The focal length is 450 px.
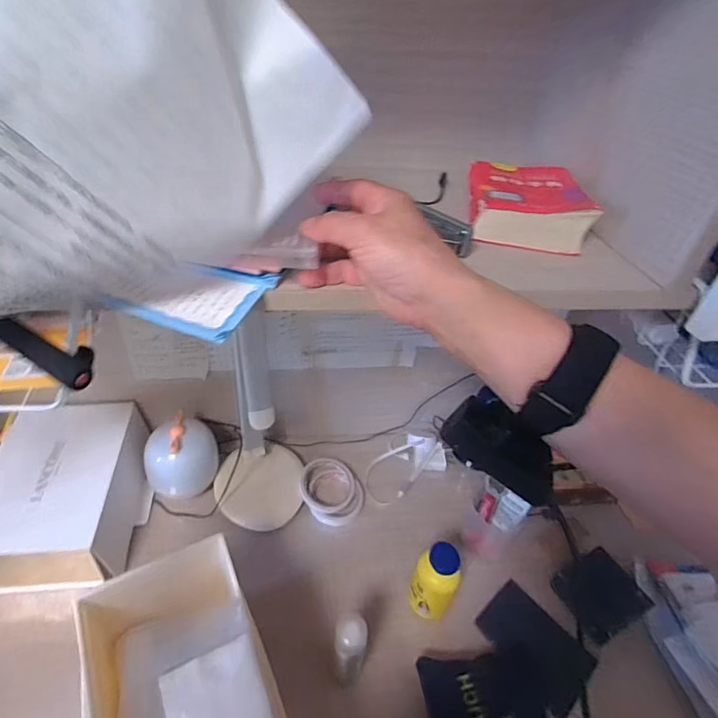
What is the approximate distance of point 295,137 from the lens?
262 millimetres

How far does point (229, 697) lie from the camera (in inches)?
15.88

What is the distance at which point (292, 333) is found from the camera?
0.700 metres

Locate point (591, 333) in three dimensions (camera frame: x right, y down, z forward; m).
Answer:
(0.126, -0.016, 0.260)

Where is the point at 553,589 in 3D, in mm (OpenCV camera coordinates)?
(274, 327, 725)

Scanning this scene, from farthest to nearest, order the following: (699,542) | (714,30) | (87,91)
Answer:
(714,30), (699,542), (87,91)

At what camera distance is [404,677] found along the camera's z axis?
63.9 centimetres

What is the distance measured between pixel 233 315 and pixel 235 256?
0.132 ft

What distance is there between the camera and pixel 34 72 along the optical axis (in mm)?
170

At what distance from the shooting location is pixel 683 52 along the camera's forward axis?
0.347 meters

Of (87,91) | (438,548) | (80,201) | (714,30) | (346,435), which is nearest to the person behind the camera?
(87,91)

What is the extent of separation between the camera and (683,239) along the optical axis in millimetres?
362

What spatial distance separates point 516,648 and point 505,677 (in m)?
0.035

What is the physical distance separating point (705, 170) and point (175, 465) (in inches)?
28.38

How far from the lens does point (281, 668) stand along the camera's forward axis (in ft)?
2.049

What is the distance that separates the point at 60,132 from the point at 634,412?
31.9 cm

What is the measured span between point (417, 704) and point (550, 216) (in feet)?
1.986

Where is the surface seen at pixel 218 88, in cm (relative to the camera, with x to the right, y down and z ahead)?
(-7.7, -14.7, 22.2)

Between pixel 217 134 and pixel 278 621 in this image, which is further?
pixel 278 621

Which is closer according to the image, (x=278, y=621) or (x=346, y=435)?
(x=278, y=621)

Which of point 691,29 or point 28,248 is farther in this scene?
point 691,29

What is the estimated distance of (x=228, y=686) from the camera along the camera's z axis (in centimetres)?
40.9

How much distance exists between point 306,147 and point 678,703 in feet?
2.634
